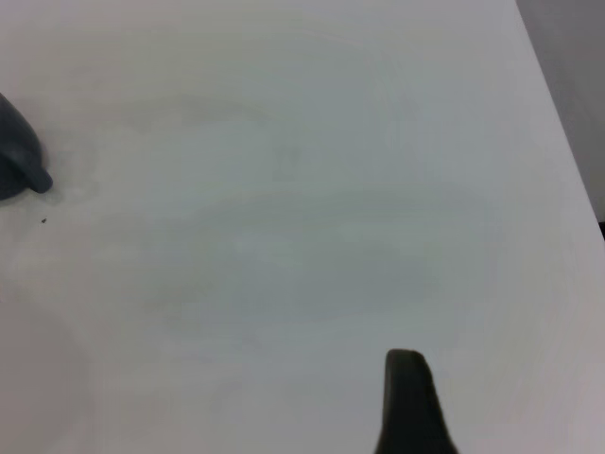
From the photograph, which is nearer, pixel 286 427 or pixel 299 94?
pixel 286 427

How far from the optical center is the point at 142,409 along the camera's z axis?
458 mm

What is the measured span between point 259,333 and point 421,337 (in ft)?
0.45

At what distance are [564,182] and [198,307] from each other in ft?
1.21

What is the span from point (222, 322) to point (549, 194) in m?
0.33

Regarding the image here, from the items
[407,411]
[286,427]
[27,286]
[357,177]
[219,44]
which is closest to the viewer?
[407,411]

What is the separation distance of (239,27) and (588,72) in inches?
20.56

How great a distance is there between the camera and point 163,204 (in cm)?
54.7

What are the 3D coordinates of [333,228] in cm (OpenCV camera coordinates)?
(3.4, -0.3, 53.8)

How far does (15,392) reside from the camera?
464 millimetres

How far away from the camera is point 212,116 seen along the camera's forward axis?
0.60 m

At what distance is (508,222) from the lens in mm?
543

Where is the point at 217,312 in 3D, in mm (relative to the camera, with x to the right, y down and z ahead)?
(-69, 70, 497)

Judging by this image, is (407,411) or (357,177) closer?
(407,411)

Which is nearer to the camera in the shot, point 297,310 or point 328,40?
point 297,310

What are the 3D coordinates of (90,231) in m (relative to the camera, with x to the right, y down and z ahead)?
(-0.191, -0.001, 0.533)

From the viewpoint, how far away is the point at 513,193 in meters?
0.56

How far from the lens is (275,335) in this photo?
0.49 m

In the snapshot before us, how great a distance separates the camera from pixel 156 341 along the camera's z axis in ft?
1.59

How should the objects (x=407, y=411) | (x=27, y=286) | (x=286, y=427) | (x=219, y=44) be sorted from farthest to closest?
1. (x=219, y=44)
2. (x=27, y=286)
3. (x=286, y=427)
4. (x=407, y=411)

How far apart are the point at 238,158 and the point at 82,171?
15.2 cm

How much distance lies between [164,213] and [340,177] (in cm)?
17.3

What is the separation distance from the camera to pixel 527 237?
535 millimetres
